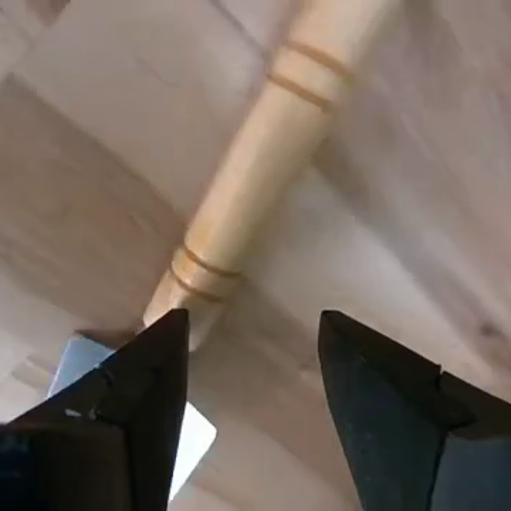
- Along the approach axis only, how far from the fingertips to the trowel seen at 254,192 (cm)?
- about 1.3 centimeters
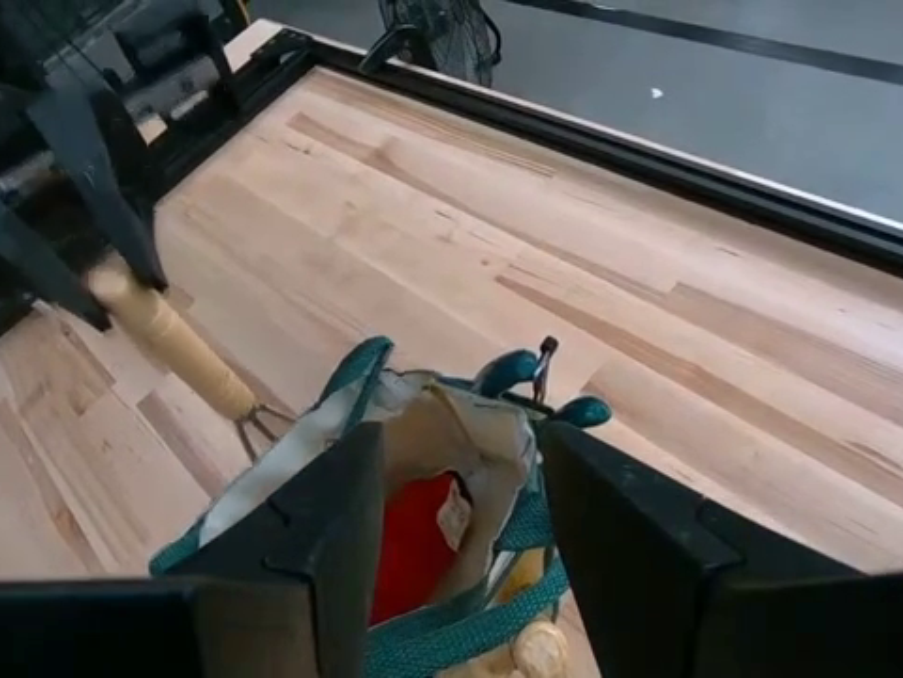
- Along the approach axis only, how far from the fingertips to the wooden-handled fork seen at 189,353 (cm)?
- about 12.0 centimeters
